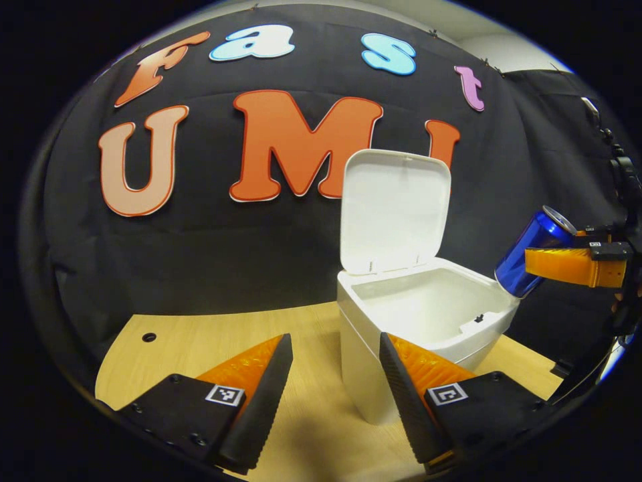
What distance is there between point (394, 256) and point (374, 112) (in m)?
0.436

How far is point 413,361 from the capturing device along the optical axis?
97 mm

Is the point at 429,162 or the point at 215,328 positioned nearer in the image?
the point at 429,162

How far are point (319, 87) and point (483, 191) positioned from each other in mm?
741

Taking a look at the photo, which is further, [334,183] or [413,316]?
[334,183]

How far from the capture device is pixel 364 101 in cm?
43.8

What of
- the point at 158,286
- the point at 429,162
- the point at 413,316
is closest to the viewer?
the point at 429,162

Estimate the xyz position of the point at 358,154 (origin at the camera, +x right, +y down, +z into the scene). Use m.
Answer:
(0.046, -0.127, 0.254)

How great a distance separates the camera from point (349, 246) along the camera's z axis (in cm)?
30.1

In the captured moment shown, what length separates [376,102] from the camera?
448 mm

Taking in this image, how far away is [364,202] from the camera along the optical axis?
28.4cm

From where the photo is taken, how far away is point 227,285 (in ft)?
1.824

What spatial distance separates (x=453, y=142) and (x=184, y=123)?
2.588 feet

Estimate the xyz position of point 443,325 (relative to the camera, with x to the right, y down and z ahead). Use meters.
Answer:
(0.228, 0.180, 0.328)

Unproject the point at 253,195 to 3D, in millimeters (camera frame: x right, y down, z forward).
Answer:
(-159, -122, 476)

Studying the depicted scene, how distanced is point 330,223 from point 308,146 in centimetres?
23.0

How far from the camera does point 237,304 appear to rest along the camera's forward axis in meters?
0.593

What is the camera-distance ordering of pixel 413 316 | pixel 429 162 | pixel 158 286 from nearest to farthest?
pixel 429 162
pixel 413 316
pixel 158 286

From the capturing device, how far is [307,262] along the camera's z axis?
1.943ft

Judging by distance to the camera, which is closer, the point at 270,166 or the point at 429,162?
the point at 429,162

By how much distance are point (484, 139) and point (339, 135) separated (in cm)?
63.1

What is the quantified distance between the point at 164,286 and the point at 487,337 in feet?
2.429

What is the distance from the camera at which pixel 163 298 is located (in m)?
0.511
